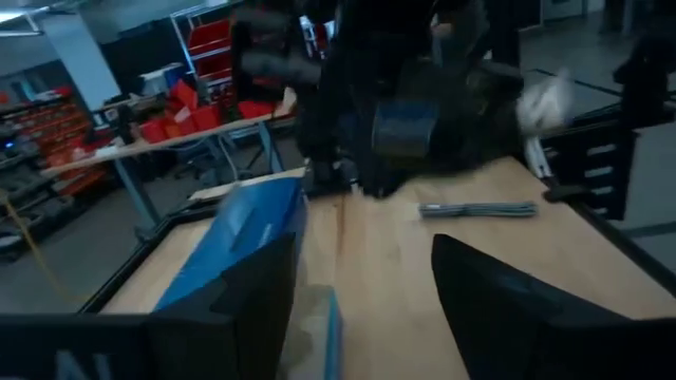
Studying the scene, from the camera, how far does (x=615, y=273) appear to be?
369 millimetres

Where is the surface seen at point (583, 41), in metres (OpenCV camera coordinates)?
(3.557, -2.225, 4.954)

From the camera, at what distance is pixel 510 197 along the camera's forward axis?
553mm

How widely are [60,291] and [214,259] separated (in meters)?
3.164

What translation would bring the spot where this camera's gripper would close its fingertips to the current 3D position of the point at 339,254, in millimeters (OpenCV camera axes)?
(-12, 76, 420)

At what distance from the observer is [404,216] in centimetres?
58.0

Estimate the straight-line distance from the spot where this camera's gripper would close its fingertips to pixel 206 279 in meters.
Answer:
0.140

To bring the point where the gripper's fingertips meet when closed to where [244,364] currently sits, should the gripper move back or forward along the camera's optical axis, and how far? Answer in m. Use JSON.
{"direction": "back", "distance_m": 0.048}

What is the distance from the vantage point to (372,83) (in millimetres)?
198

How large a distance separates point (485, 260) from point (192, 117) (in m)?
2.446

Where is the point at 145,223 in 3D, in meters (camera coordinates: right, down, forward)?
(-1.937, 0.295, 3.369)

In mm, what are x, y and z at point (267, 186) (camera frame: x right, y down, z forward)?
(-68, -7, 320)

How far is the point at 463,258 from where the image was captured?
8.7 centimetres

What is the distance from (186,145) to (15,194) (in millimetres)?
1906

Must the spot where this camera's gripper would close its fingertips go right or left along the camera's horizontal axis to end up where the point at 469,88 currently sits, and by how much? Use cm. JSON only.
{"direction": "right", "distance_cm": 7.0}

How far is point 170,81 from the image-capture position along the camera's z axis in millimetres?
4421

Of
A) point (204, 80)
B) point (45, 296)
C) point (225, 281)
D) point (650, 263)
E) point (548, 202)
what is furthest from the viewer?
point (204, 80)

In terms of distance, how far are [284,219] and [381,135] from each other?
115 millimetres

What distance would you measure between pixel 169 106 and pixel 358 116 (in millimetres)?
2496

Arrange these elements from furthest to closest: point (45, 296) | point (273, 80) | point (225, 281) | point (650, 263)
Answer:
point (45, 296) > point (650, 263) > point (273, 80) > point (225, 281)

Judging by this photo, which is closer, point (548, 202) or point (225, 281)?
point (225, 281)

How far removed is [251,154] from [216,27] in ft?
5.820

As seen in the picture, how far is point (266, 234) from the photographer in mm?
242

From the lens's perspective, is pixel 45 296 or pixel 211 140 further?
pixel 211 140

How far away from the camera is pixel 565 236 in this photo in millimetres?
441

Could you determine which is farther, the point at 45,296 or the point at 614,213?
the point at 45,296

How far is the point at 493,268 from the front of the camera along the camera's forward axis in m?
0.080
